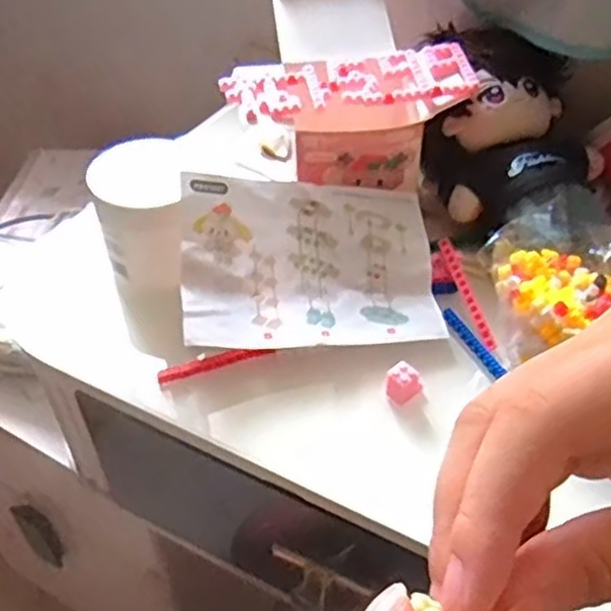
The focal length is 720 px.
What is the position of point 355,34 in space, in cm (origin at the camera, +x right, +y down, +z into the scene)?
(4.1, -21.2, 57.7)

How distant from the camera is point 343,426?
434 millimetres

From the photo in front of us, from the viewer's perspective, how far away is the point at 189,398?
0.448 m

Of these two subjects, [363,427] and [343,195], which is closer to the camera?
[363,427]

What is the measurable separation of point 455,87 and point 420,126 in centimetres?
3.7

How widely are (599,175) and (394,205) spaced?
0.178 metres

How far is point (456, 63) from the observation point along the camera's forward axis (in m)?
0.528

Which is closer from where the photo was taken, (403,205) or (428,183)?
(403,205)

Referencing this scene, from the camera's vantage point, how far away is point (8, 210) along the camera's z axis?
0.874 meters

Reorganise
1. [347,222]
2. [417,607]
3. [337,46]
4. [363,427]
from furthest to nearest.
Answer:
[337,46] > [347,222] > [363,427] > [417,607]

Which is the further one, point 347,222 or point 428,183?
point 428,183

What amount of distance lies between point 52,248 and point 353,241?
1.293ft

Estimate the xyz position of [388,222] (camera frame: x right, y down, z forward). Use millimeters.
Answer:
(59, -57, 500)

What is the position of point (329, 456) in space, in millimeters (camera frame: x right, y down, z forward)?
(15, 89, 421)

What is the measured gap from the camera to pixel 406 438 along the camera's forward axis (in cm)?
42.1

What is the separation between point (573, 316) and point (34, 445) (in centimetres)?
46.3

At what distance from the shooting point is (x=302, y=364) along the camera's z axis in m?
0.461

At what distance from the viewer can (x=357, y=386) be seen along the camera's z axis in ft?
1.475

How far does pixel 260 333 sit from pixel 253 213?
86 millimetres

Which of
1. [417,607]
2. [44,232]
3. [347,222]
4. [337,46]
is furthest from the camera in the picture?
[44,232]

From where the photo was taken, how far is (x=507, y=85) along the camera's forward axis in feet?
1.725

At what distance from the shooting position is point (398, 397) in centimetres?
42.9

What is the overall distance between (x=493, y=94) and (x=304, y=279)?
20.0 cm
